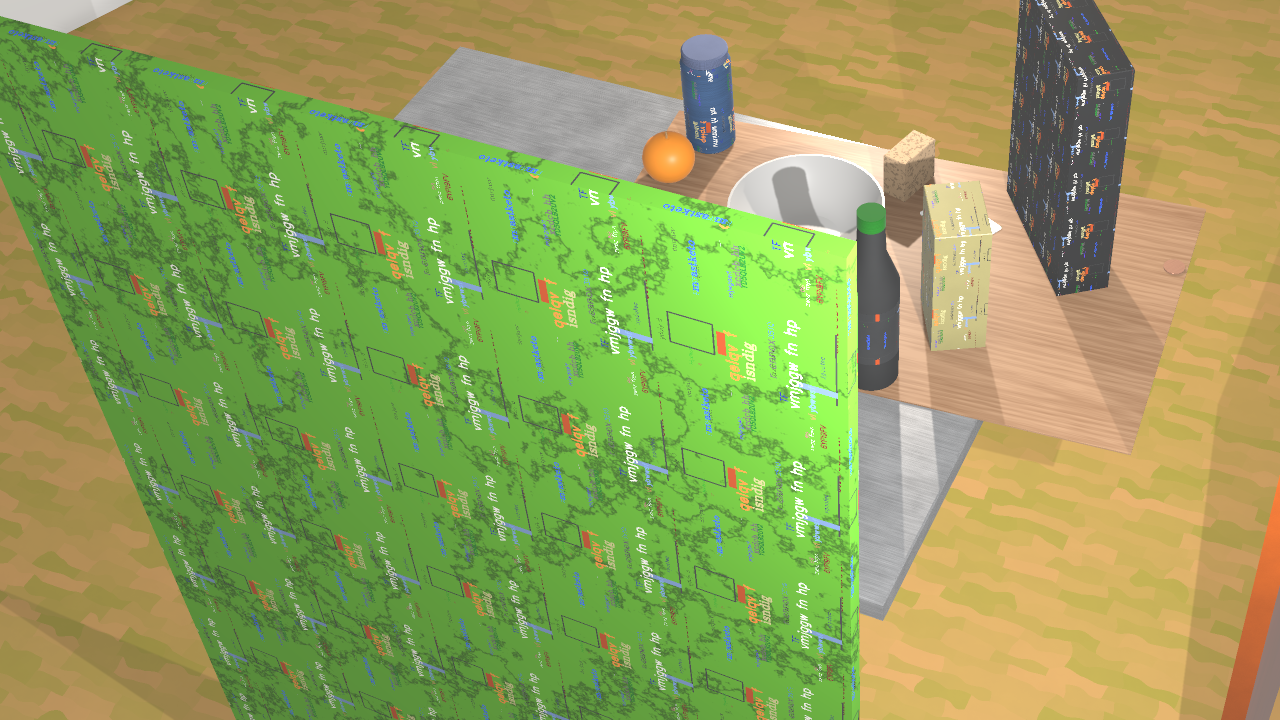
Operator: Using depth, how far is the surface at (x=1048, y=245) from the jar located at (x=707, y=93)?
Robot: 0.46 m
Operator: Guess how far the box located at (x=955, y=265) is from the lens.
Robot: 1.95 m
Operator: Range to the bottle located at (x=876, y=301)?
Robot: 1.91 m
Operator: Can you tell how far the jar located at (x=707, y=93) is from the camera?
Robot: 2.24 m
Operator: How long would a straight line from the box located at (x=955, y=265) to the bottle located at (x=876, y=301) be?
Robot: 0.10 m
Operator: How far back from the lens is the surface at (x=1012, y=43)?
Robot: 3.66 m
